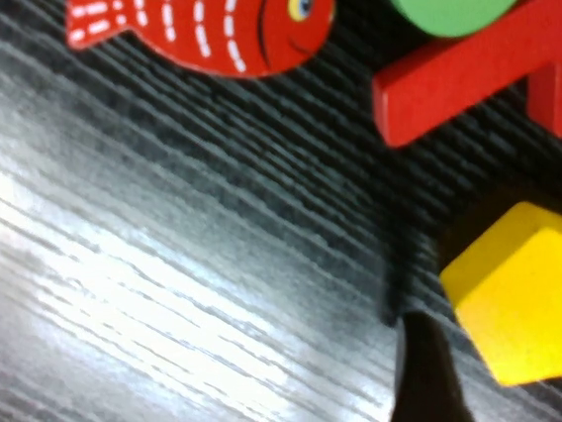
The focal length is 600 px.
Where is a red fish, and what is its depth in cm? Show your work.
Location: (235, 11)
Opposite edges: (67, 11), (332, 11)
Size in the image = 332 − 67 = 265 px
Actual size ≈ 3.9 cm
Depth = focal length × actual size ÷ size in the image = 600 × 3.9 ÷ 265 = 8.8 cm
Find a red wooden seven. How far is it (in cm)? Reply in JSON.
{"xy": [559, 36], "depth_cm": 9.0}
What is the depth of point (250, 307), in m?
0.122
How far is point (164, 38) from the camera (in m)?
0.089
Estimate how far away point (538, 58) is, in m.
0.091
